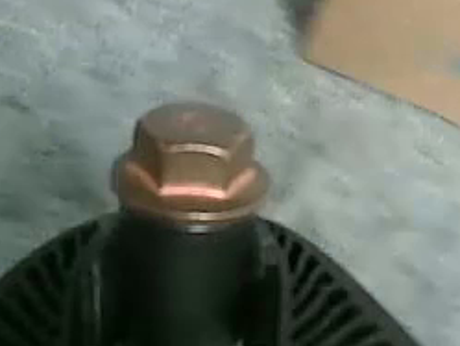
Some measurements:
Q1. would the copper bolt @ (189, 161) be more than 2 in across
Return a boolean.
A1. False

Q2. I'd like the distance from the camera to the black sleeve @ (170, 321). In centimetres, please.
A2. 11.3 cm.

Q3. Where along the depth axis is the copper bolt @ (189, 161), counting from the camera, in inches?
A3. 4.2 in.

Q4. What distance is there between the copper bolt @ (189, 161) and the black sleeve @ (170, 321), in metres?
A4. 0.023 m.

